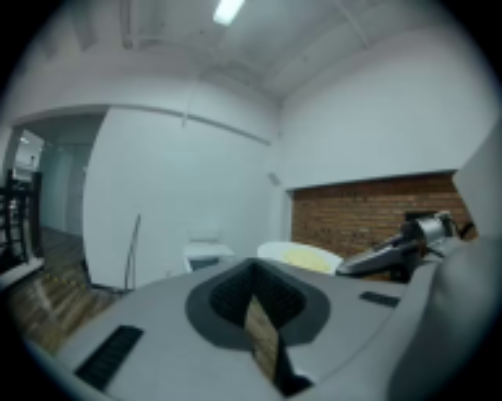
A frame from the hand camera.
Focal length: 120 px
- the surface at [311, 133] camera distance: 1.25 meters
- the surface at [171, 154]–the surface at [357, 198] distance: 1.91 meters
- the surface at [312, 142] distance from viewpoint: 1.24 meters
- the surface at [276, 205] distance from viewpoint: 1.65 meters
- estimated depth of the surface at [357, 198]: 0.93 meters
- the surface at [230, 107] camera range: 1.33 meters
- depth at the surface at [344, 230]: 1.01 meters
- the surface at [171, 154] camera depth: 1.06 meters
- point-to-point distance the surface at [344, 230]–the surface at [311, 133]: 1.18 meters
